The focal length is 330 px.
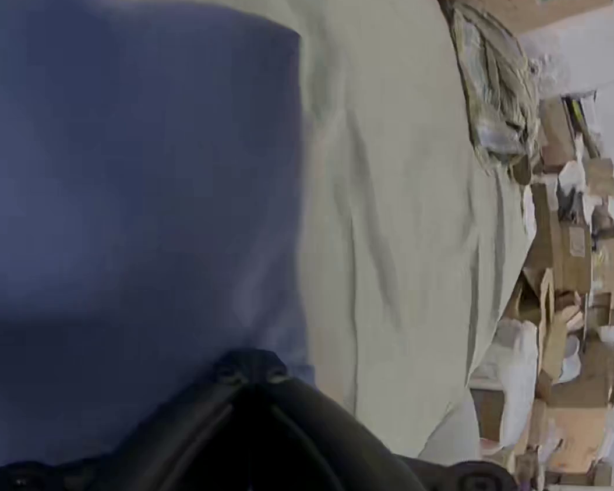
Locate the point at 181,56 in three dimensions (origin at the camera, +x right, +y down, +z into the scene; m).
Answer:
(-0.049, -0.077, 0.113)

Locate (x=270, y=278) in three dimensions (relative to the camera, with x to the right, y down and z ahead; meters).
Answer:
(-0.015, 0.014, 0.141)

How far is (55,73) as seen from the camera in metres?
0.07

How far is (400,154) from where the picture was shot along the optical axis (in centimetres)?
23.4

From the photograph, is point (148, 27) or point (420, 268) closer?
point (148, 27)

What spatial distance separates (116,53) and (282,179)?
8.9cm

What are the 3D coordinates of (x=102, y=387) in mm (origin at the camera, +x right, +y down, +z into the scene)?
(-62, 47, 86)

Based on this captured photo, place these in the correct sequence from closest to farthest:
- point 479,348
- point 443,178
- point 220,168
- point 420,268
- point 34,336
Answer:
1. point 34,336
2. point 220,168
3. point 420,268
4. point 443,178
5. point 479,348

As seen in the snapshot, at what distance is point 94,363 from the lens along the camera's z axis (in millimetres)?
85

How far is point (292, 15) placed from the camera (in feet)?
0.54

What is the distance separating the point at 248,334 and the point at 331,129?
114 mm

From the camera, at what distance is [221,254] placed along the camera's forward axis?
0.408ft

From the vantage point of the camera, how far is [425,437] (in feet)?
0.81

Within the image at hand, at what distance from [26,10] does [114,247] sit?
93 millimetres

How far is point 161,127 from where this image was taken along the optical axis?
107 millimetres

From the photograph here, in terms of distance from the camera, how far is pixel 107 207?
0.09m

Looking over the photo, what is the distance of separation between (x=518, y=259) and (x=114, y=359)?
2.204 feet

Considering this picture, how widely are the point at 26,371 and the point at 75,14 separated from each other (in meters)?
0.12

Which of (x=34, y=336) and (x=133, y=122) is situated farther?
(x=133, y=122)

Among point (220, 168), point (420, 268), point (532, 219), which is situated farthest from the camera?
point (532, 219)

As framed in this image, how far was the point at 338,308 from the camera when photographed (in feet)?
0.55

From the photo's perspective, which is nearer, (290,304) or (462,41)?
(290,304)

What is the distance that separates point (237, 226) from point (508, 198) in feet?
1.93
